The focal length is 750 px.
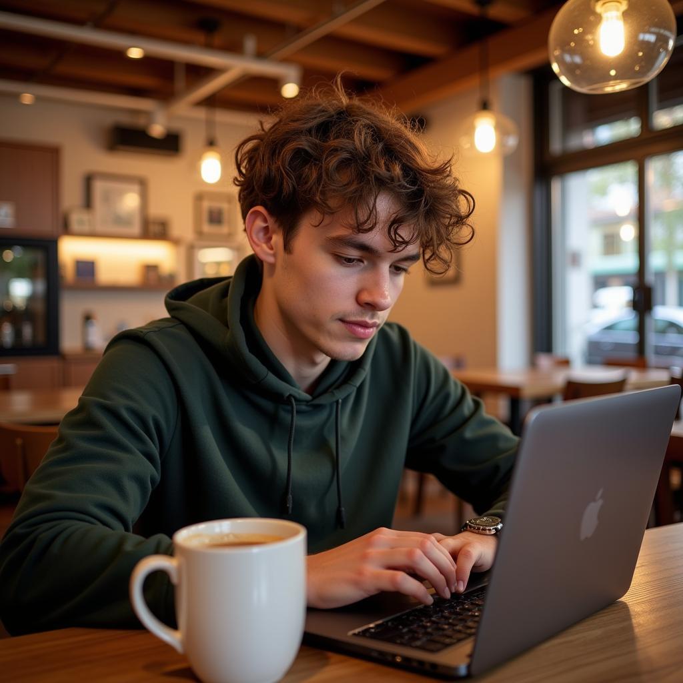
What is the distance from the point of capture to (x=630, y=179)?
5.33 metres

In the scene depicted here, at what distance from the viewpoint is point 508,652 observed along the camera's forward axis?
649 mm

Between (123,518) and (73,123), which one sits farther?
(73,123)

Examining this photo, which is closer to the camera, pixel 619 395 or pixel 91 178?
pixel 619 395

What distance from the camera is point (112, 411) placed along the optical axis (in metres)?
0.98

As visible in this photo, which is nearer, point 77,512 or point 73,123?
point 77,512

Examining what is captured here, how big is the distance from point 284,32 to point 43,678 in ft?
17.8

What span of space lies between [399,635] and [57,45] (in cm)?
589

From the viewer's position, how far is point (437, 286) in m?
6.57

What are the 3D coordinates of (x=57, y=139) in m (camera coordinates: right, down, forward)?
(-2.42, -1.72, 6.38)

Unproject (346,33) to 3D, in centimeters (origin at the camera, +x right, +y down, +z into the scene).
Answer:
(4, -216, 524)

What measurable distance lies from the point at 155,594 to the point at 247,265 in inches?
27.6

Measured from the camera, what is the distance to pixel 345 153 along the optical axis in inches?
44.9

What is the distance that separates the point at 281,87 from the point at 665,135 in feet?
9.34

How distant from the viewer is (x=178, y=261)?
7.02m

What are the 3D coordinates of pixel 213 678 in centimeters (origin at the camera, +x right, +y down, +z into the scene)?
(-10, 26, 58)

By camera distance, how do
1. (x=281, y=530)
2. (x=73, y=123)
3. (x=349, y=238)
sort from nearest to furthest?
1. (x=281, y=530)
2. (x=349, y=238)
3. (x=73, y=123)

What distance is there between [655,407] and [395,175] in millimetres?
534

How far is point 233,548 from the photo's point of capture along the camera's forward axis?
1.84 ft

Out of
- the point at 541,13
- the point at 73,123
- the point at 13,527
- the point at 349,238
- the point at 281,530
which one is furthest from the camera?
the point at 73,123

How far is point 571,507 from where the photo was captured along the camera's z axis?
0.66 meters

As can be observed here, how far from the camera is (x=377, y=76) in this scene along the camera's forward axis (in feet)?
21.0

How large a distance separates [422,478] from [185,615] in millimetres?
3653
